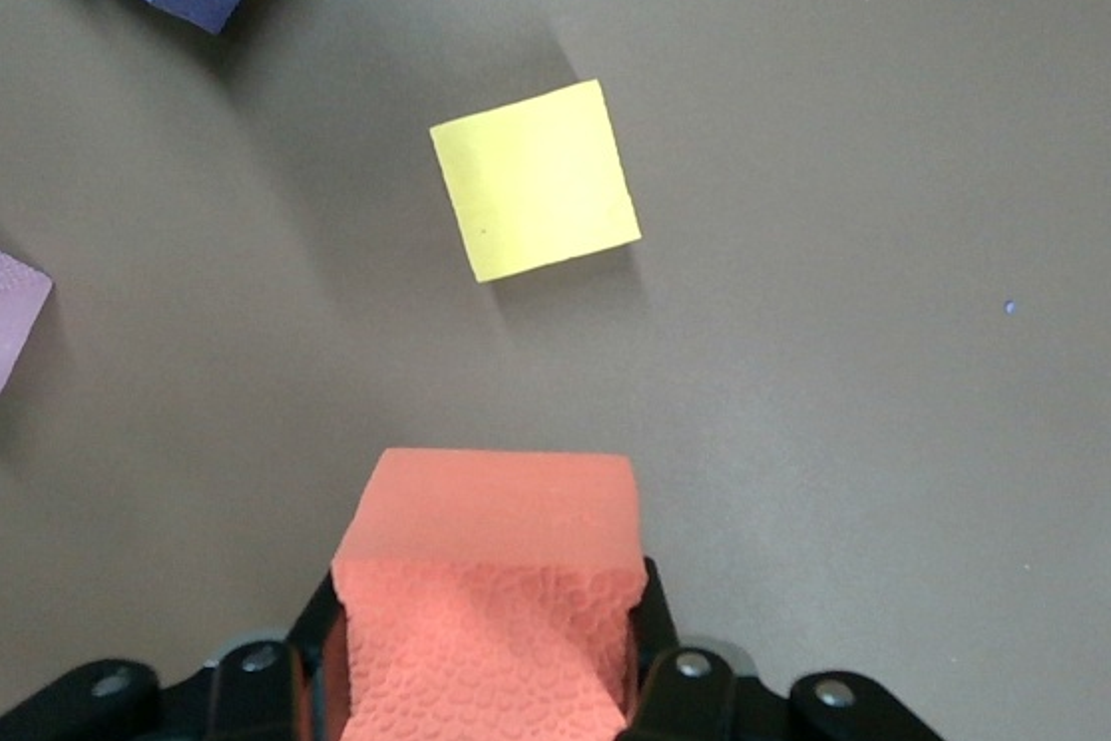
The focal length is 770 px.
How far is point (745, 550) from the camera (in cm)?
36.9
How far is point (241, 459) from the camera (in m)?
0.36
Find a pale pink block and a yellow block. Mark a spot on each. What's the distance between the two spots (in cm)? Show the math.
Pale pink block: at (490, 578), depth ≈ 13.2 cm
Yellow block: at (534, 180), depth ≈ 27.9 cm
Offset across the image ≈ 9.7 cm
Depth offset = 27.9 - 13.2 = 14.7 cm
Distance = √(offset across the image² + depth offset²) = √(9.7² + 14.7²) = 17.6 cm
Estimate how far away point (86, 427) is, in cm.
35.9
